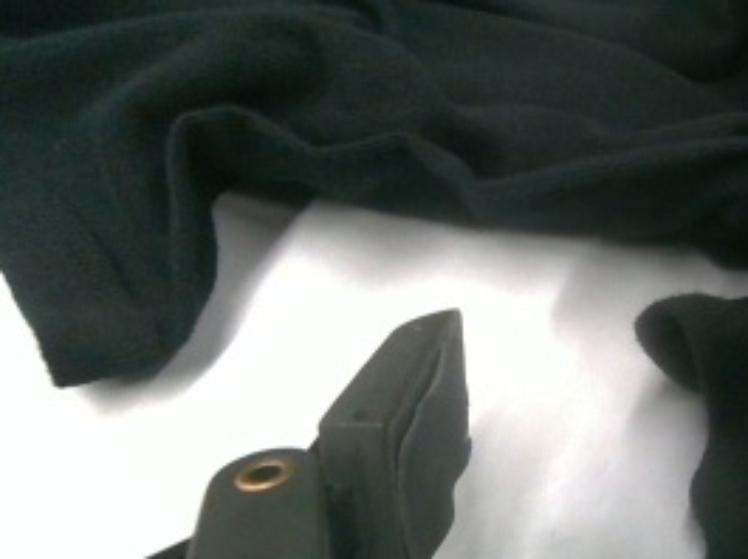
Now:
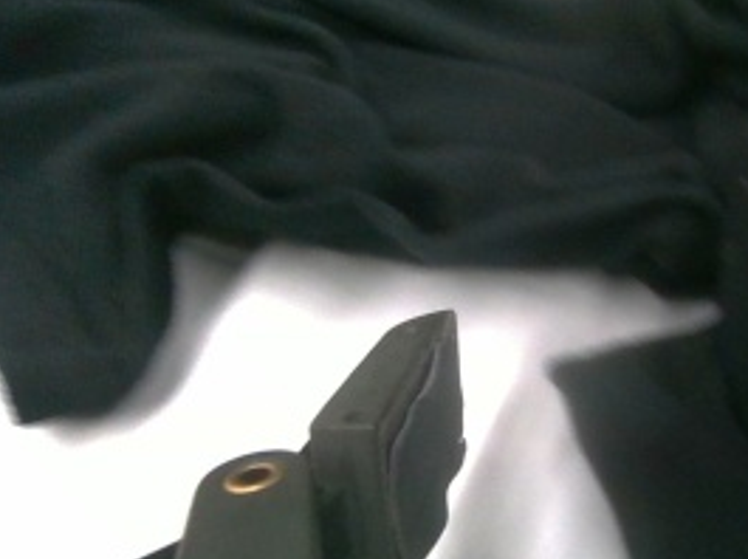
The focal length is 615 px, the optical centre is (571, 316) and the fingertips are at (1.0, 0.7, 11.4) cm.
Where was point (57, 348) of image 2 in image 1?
[95, 309]
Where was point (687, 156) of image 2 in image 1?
[747, 122]
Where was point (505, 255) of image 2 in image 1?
[555, 220]
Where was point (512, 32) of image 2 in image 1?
out of view
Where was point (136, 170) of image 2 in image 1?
[179, 118]
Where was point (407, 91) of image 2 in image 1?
[453, 48]
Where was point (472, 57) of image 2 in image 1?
[520, 15]
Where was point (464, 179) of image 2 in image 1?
[514, 135]
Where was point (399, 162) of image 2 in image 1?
[447, 115]
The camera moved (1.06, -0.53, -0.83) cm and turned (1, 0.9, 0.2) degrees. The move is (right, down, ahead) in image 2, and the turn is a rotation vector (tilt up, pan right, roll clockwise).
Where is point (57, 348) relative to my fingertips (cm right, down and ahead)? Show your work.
Same point in image 1: (95, 309)
Lens distortion: small
Without the rotation = (95, 309) rotated by (-1, -0.9, -0.2) degrees = (79, 321)
Shift in y = 321 − 348 = -27 px
Pixels from centre = 321 − 316 = 5 px
Depth = (focal length × move down − pixels from centre × move ahead) ÷ shift = (615 × (-0.53) − 5 × (-0.83)) ÷ (-27) = (-325.95 − (-4.15)) ÷ (-27) = -321.8 ÷ (-27) = 11.9 cm
Right of the camera ≈ -10.1 cm
Down from the camera ≈ 0.6 cm
Offset = (right, down, depth) − fingertips = (-10.1, 0.6, 11.9) − (1.0, 0.7, 11.4) = (-11.1, -0.1, 0.5) cm
Between the fingers? no
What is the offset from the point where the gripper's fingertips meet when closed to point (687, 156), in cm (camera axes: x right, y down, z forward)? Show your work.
Same point in image 1: (747, 122)
Lens distortion: small
Without the rotation = (747, 122) rotated by (-1, -0.9, -0.2) degrees = (735, 134)
Shift in x = 735 − 687 = 48 px
Pixels from centre = 735 − 571 = 164 px
Depth = (focal length × move right − pixels from centre × move ahead) ÷ shift = (615 × 1.06 − 164 × (-0.83)) ÷ 48 = (651.9 − (-136.12)) ÷ 48 = 788.02 ÷ 48 = 16.4 cm
Right of the camera = (x − centre x) × depth ÷ focal length = (687 − 571) × 16.4 ÷ 615 = 3.1 cm
Down from the camera = (y − centre y) × depth ÷ focal length = (156 − 316) × 16.4 ÷ 615 = -4.3 cm
Offset = (right, down, depth) − fingertips = (3.1, -4.3, 16.4) − (1.0, 0.7, 11.4) = (2.1, -5.0, 5.0) cm
Between the fingers? no
